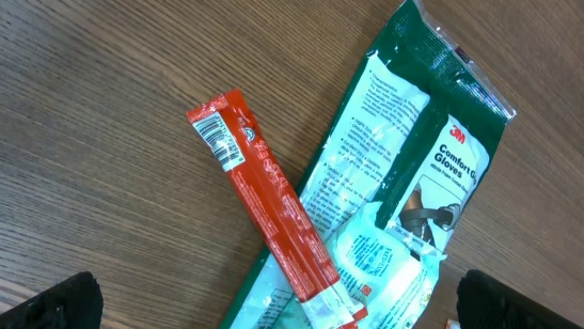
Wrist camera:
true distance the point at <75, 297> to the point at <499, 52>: 31.6 cm
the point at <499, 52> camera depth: 27.7 cm
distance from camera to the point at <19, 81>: 15.8 cm
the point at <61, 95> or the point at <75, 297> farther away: the point at <61, 95>
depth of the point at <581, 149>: 33.2 cm
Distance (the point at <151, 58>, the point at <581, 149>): 38.1 cm
